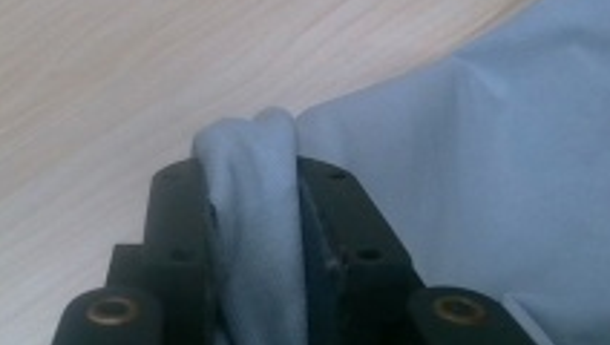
the spot at <234, 240> depth (from camera) (inches): 4.0
range to the spot at <64, 96> (inches): 11.3
point-to-point distance the spot at <234, 240>–the spot at <300, 294> (inches): 0.6
depth order the spot at <176, 107> vs the spot at <300, 294> - farther: spot at <176, 107>
range the spot at <122, 194> to the spot at <99, 162> (inches): 0.8
distance the spot at <64, 96> to the spot at <24, 217> (inches): 2.4
the spot at <99, 162> depth from viewpoint (inches): 11.0
range to the spot at <24, 217> (inches): 10.5
